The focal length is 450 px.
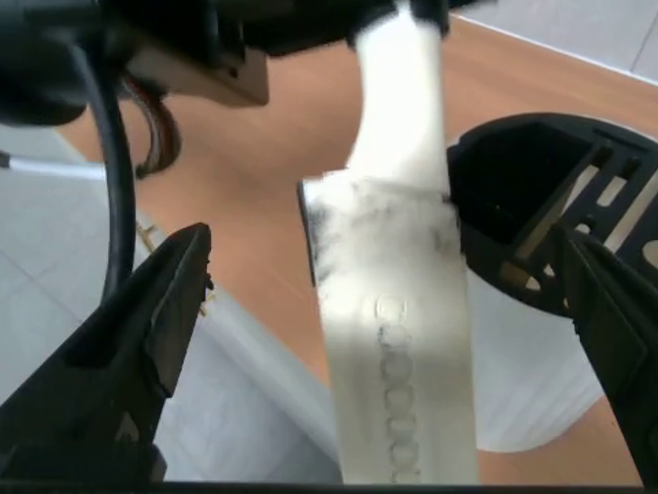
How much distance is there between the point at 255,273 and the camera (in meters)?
0.492

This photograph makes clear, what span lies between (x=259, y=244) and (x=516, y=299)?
13.99 inches

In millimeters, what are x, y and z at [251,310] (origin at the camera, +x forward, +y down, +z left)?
(462, 65, 78)

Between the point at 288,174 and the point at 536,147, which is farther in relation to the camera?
the point at 288,174

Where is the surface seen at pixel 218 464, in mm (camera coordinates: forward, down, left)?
(1180, 563, 284)

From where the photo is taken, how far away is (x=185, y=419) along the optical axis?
1.267 meters

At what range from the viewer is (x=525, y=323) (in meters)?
0.208

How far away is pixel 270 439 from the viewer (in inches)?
47.15

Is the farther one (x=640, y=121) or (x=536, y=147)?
(x=640, y=121)

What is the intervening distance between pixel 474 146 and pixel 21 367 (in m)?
1.197

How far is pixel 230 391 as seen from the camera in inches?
51.16

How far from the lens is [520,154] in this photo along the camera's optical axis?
0.270 metres

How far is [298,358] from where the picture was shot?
422mm

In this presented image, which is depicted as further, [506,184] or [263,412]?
[263,412]

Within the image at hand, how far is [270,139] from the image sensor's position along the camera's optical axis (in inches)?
25.51

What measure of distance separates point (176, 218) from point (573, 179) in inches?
17.48

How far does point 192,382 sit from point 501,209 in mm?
1249
